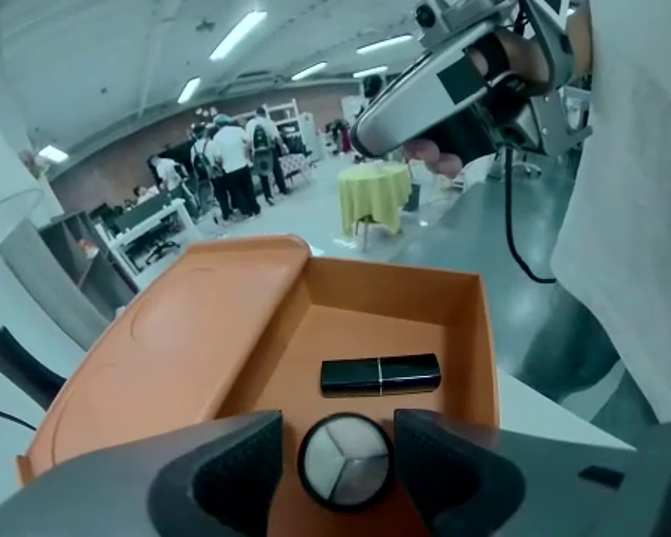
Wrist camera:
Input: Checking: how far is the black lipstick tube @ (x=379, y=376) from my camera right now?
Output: Roughly 12.5 cm
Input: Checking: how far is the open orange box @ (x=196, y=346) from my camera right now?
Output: Roughly 11.3 cm
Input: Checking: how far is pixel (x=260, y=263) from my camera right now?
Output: Roughly 17.1 cm
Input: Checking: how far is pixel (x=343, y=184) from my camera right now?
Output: Roughly 186.7 cm
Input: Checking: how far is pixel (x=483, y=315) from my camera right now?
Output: Roughly 11.1 cm
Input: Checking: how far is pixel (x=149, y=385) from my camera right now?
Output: Roughly 9.3 cm
